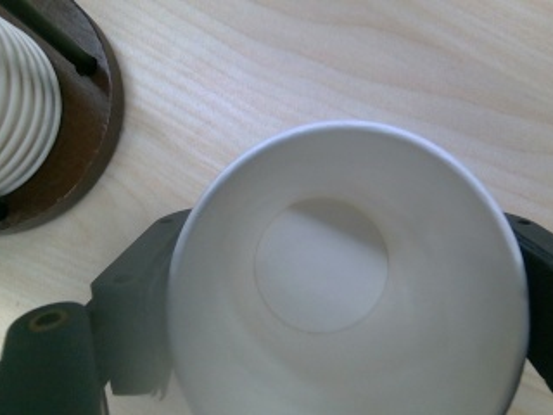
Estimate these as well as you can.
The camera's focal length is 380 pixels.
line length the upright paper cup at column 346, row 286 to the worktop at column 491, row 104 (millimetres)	97
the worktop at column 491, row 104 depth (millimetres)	151
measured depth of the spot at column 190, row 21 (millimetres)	159
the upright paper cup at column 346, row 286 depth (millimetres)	141
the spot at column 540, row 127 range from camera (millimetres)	149
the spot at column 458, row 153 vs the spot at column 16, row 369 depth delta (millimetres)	97
